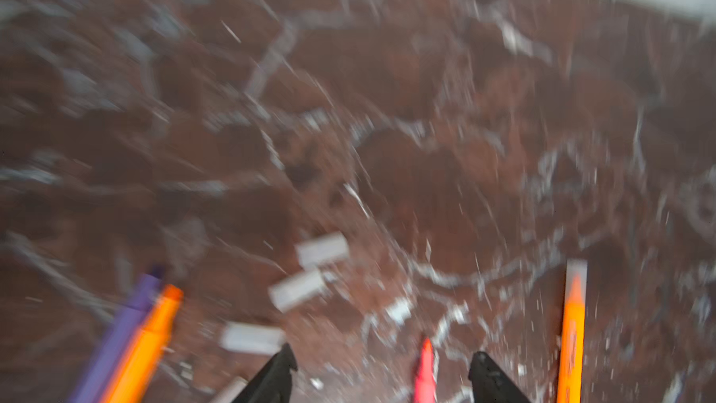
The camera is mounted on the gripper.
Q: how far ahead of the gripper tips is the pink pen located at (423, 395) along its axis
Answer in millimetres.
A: Around 65 mm.
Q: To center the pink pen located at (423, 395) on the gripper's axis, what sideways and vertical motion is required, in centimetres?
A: Right by 3.5 cm; down by 12.1 cm.
